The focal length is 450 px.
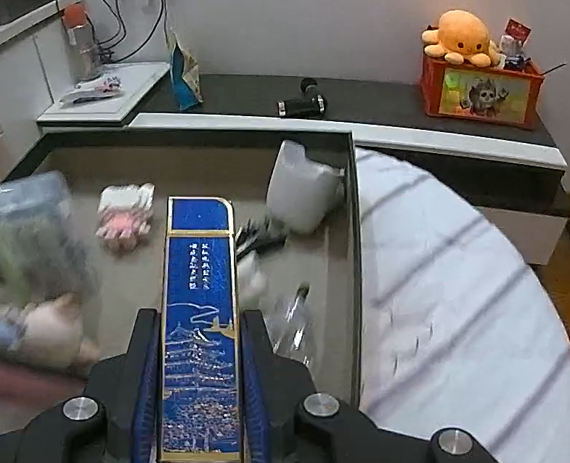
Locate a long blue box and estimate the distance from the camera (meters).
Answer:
(202, 332), 0.106 meters

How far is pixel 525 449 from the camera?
209 millimetres

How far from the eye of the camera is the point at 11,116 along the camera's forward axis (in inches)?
40.68

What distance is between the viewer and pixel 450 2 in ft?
3.683

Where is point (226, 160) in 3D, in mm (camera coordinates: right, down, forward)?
(-49, -60, 374)

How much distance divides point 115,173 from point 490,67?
100.7cm

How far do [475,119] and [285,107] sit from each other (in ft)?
1.733

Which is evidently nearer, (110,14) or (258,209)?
(258,209)

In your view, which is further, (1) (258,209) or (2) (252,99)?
(2) (252,99)

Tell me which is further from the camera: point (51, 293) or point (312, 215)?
point (312, 215)

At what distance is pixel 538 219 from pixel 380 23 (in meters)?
0.708

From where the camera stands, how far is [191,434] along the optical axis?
0.091 meters

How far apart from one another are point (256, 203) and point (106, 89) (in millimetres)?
997

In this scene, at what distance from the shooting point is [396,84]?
129.7 centimetres

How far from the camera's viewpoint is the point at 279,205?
0.333 metres

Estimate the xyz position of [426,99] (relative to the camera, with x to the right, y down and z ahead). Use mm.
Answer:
(410, -361, 1183)

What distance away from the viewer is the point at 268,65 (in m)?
1.339

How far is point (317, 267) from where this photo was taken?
1.044 feet
